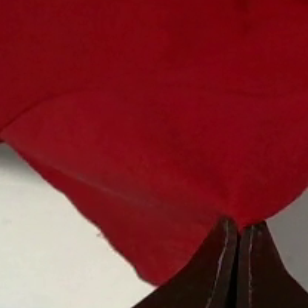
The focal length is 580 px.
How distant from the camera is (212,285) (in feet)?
0.323

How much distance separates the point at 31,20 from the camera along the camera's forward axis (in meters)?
0.433

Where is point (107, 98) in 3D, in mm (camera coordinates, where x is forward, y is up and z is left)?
(394, 36, 29)

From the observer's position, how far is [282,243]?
37.4 cm

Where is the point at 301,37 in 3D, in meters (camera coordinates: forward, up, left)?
(0.348, 0.071, -0.090)

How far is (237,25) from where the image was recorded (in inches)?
14.55

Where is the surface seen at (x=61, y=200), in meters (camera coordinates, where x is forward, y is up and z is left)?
(0.445, -0.034, 0.066)

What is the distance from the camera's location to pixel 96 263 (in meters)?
0.431

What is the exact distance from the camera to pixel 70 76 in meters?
0.416

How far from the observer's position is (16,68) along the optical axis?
0.432 metres

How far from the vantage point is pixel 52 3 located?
42.8 cm

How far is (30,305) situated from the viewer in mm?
454

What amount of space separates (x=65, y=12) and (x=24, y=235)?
0.167 meters
